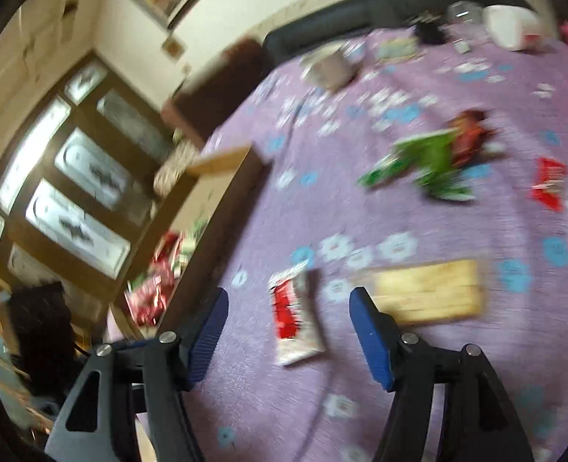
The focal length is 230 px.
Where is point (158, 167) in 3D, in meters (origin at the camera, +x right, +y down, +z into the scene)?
(-1.769, -0.896, 2.866)

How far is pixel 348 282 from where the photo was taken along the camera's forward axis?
0.159 m

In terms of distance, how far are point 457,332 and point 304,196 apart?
181mm

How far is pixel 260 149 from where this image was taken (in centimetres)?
34.0

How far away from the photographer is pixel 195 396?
16.9cm

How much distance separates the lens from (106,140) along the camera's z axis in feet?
7.266

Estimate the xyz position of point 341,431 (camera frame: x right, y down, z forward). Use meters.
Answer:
(0.035, 0.123, 0.101)

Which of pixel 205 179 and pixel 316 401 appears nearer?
pixel 316 401

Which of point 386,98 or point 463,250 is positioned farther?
point 386,98

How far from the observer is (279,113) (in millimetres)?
383

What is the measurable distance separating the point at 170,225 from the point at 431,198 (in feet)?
1.329

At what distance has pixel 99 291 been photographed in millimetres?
2266

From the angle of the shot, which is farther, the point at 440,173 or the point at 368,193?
the point at 368,193

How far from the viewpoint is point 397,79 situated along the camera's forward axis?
24.6 centimetres

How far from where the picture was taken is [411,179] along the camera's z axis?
0.554ft

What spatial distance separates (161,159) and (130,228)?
3.510ft

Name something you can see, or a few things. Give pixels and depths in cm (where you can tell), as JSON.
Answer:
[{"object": "clear-wrapped cracker", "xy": [430, 290]}, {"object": "small red candy", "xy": [547, 180]}, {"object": "white-and-red snack packet", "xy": [295, 317], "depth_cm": 15.2}]

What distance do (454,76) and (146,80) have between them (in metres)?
3.410
